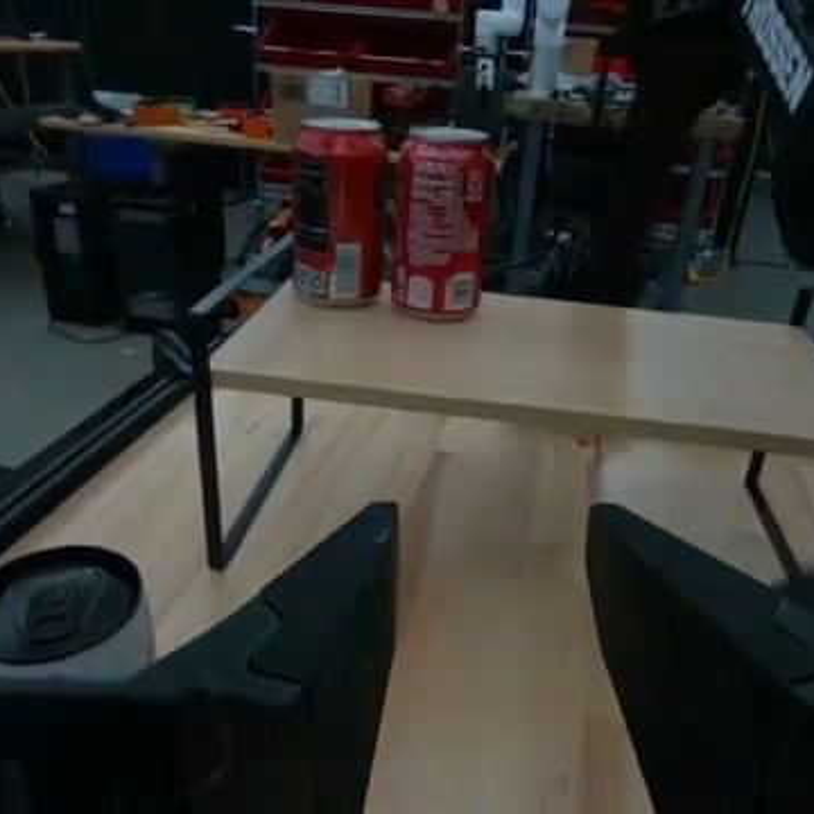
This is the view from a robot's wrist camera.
In image terms, is the red can at (340, 148) left of the end effector?

yes

How far must I push the gripper forward so the fingertips line up with the red can at (340, 148)? Give it in mm.

417

How much do I need to move up or down, in my own frame, to center the gripper on the red can at (340, 148)? Give it in mm.

up: 55

